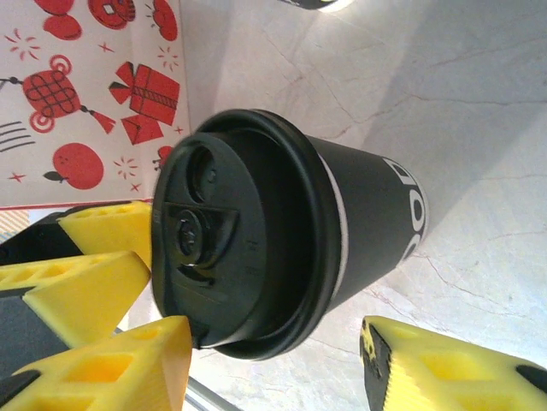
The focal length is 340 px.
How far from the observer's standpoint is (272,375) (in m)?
0.28

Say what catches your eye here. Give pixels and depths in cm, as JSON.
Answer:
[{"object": "white paper", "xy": [85, 94], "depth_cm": 27.8}]

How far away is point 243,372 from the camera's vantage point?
306 mm

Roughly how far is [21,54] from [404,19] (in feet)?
0.88

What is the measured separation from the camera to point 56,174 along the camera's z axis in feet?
0.86

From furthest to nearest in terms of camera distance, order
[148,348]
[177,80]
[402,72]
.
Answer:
[177,80], [402,72], [148,348]

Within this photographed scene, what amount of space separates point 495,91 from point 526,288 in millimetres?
89

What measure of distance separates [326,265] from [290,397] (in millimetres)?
220

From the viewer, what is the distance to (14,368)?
0.12 m

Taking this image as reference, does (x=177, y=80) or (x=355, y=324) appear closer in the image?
(x=355, y=324)

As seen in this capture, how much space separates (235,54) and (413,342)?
0.893 ft

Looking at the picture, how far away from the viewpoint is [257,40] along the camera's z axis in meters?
0.26

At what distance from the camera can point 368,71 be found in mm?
196

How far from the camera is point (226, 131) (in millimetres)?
116

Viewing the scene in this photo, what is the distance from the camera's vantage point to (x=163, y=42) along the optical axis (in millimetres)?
328

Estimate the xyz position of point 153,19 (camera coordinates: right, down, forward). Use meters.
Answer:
(-0.112, -0.181, 0.321)

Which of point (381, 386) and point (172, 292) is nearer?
point (381, 386)

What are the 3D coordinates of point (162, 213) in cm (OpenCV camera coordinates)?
(-4.0, 0.3, 12.5)
